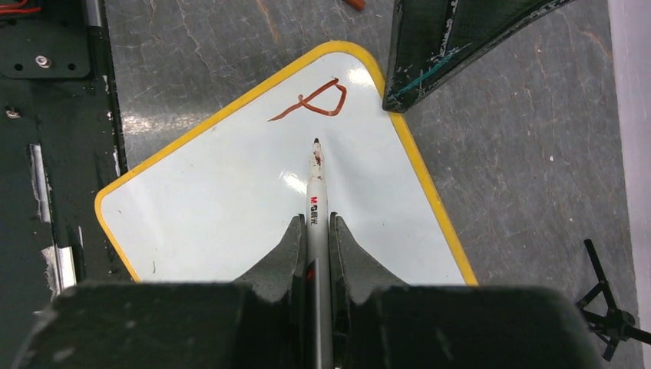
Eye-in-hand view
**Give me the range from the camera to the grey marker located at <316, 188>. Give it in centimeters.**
~15.5 centimetres

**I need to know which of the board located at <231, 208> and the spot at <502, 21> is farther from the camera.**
the board located at <231, 208>

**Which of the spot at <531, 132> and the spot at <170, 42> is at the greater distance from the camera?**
the spot at <531, 132>

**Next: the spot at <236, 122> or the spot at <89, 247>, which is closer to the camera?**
the spot at <236, 122>

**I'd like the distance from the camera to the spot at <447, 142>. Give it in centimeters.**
~43.1 centimetres

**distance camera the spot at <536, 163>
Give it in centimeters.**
~47.4 centimetres

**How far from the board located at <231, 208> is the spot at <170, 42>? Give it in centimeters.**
~21.2 centimetres

